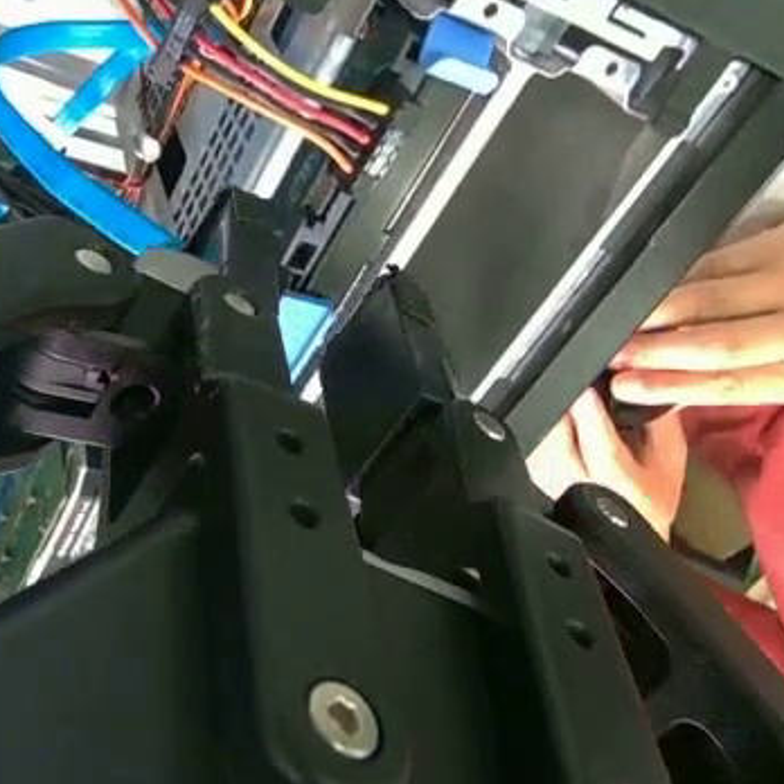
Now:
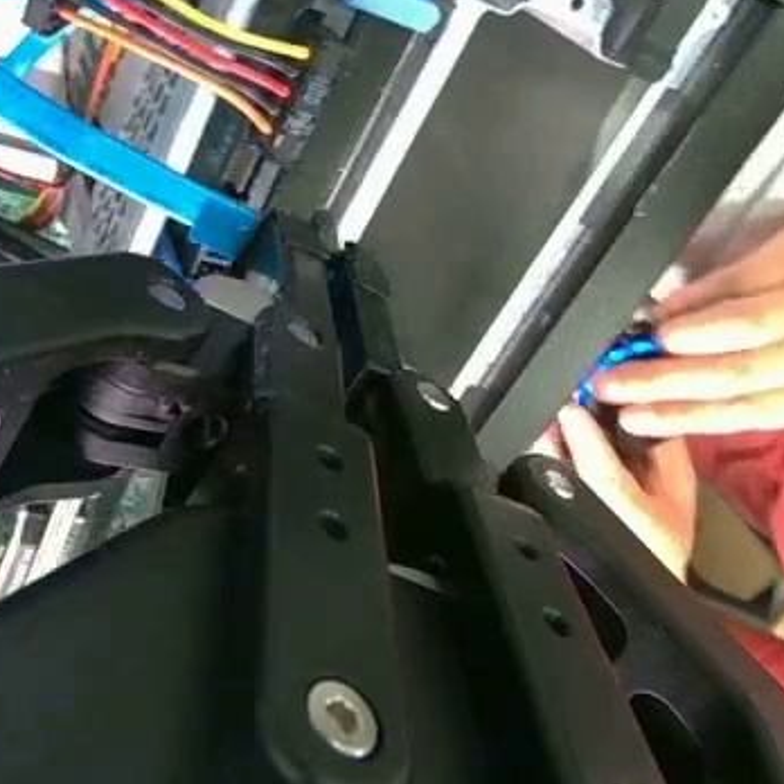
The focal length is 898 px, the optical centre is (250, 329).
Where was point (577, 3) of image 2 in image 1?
[612, 68]
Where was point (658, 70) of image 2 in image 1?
[677, 128]
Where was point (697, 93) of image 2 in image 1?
[708, 146]
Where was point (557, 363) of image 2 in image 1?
[575, 365]
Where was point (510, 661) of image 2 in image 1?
on the gripper
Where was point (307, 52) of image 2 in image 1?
[386, 110]
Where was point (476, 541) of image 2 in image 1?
on the gripper
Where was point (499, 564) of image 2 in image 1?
on the gripper
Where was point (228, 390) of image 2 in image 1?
moved
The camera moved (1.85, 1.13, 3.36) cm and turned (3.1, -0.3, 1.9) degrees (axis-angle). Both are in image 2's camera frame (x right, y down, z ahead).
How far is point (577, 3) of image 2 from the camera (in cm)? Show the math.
In image 1: (612, 68)
Lens distortion: small
Corrected for the turn = (612, 68) rotated by (-3.1, 0.3, -1.9) degrees = (604, 108)
Shift in y = 108 - 3 = 105 px
Pixels from centre = 108 - 329 = -221 px
Depth = (focal length · move down - pixels from centre · move ahead) / shift = (898 · 1.13 - (-221) · 3.36) / 105 = (1014.74 - (-742.56)) / 105 = 1757.3 / 105 = 16.7 cm
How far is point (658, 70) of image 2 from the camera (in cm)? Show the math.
In image 1: (677, 128)
Lens distortion: small
Corrected for the turn = (677, 128) rotated by (-3.1, 0.3, -1.9) degrees = (672, 164)
Shift in y = 164 - 70 = 94 px
Pixels from centre = 164 - 329 = -165 px
Depth = (focal length · move down - pixels from centre · move ahead) / shift = (898 · 1.13 - (-165) · 3.36) / 94 = (1014.74 - (-554.4)) / 94 = 1569.14 / 94 = 16.7 cm
